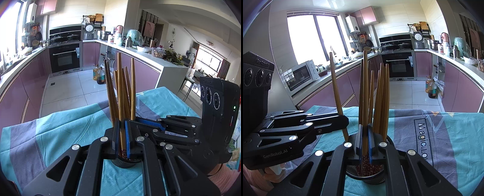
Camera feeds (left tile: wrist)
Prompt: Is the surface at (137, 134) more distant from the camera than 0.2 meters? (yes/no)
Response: no

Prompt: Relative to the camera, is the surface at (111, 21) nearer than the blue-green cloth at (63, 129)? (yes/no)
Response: no

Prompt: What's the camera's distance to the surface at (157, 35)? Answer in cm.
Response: 318.1 centimeters

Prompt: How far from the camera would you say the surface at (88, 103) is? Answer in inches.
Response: 52.9 inches

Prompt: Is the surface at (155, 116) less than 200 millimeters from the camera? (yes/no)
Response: no

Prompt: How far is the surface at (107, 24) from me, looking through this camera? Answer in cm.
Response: 181.2 centimeters

